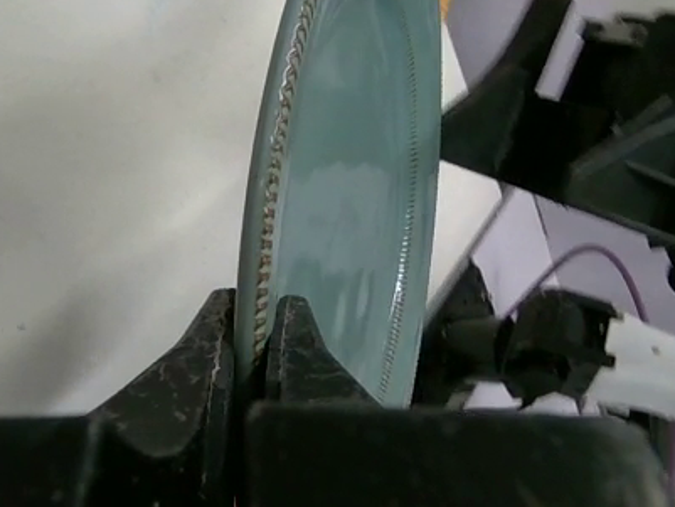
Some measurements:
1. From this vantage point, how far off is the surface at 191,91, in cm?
41.7 cm
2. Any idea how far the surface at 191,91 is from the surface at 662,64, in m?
0.266 m
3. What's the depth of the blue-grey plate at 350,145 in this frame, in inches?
8.6 in
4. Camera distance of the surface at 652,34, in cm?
30.3 cm
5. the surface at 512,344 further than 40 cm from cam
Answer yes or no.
Yes
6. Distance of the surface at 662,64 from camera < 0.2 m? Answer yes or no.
No
